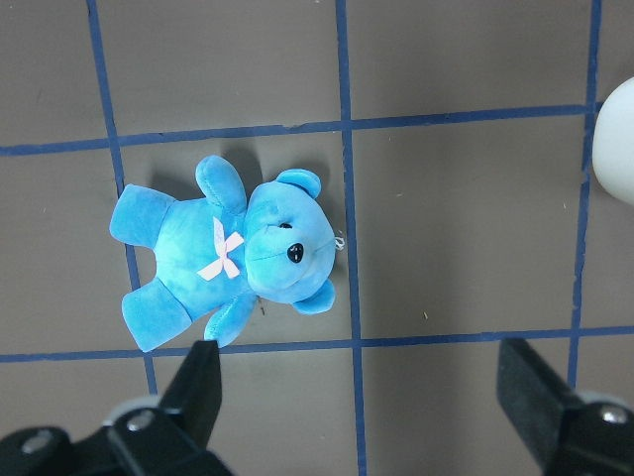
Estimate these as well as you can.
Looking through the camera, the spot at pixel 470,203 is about 46.7 centimeters away.
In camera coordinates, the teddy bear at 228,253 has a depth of 42.3 centimeters.
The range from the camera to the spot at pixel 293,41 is 44.5 centimeters.
